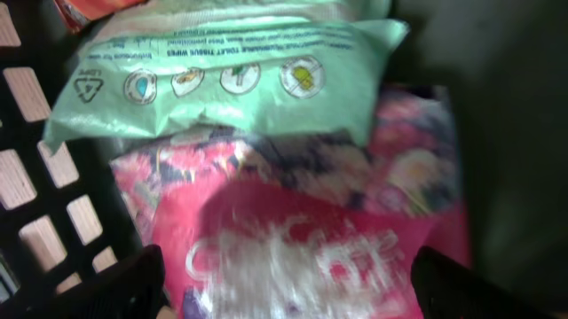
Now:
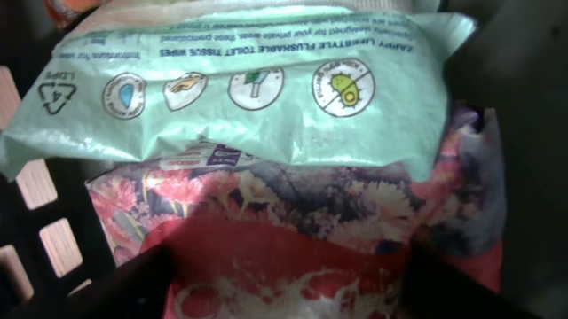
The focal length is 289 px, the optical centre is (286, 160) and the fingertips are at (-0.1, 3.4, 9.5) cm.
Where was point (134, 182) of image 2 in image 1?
[149, 156]
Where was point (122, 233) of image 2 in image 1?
[141, 200]
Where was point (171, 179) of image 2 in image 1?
[180, 151]
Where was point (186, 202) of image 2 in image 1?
[193, 169]
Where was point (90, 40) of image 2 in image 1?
[112, 44]
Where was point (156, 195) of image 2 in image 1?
[168, 165]
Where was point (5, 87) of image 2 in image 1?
[32, 84]
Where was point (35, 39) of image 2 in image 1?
[51, 41]
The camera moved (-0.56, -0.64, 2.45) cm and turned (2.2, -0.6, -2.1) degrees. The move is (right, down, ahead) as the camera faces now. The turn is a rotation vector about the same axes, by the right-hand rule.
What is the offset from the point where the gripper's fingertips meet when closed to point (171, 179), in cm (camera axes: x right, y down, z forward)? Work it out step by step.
Match in image 1: (180, 151)
Lens distortion: small
Without the rotation = (180, 151) rotated by (-2.2, 0.6, 2.1) degrees = (184, 158)
Disparity in y = 158 − 179 = -21 px
Pixels from centre = 158 − 160 = -2 px
Depth = (focal length × move down − pixels from centre × move ahead) ÷ disparity = (289 × (-0.64) − (-2) × 2.45) ÷ (-21) = (-184.96 − (-4.9)) ÷ (-21) = -180.06 ÷ (-21) = 8.6 cm
Right of the camera = (x − centre x) × depth ÷ focal length = (171 − 286) × 8.6 ÷ 289 = -3.4 cm
Down from the camera = (y − centre y) × depth ÷ focal length = (179 − 160) × 8.6 ÷ 289 = 0.6 cm
From the fingertips = (right, down, depth) − fingertips = (-3.4, 0.6, 8.6) − (-0.1, 3.4, 9.5) = (-3.3, -2.8, -0.9) cm
If I closed now, would that point be between the fingertips? no
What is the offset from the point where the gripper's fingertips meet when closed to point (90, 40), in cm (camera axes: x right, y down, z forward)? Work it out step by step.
Match in image 1: (112, 44)
Lens distortion: small
Without the rotation = (112, 44) rotated by (-2.2, 0.6, 2.1) degrees = (123, 51)
Disparity in x = 123 − 90 = 33 px
Pixels from centre = 123 − 286 = -163 px
Depth = (focal length × move right − pixels from centre × move ahead) ÷ disparity = (289 × (-0.56) − (-163) × 2.45) ÷ 33 = (-161.84 − (-399.35)) ÷ 33 = 237.51 ÷ 33 = 7.2 cm
Right of the camera = (x − centre x) × depth ÷ focal length = (90 − 286) × 7.2 ÷ 289 = -4.9 cm
Down from the camera = (y − centre y) × depth ÷ focal length = (40 − 160) × 7.2 ÷ 289 = -3.0 cm
From the fingertips = (right, down, depth) − fingertips = (-4.9, -3.0, 7.2) − (-0.1, 3.4, 9.5) = (-4.8, -6.4, -2.3) cm
If I closed now, would that point be between the fingertips? no
